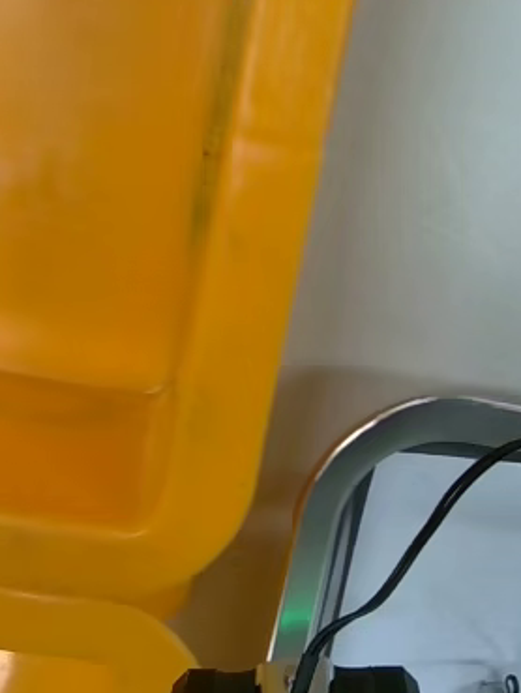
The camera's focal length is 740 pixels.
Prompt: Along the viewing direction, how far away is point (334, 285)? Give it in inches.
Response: Looks like 7.9 in.

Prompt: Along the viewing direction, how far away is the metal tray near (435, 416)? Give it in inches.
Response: Looks like 7.1 in.

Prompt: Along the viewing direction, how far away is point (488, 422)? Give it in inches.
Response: Looks like 7.1 in.

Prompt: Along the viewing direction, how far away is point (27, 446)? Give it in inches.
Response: Looks like 6.7 in.

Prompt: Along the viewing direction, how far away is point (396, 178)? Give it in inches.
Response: Looks like 7.7 in.

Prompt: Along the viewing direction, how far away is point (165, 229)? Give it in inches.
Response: Looks like 7.7 in.

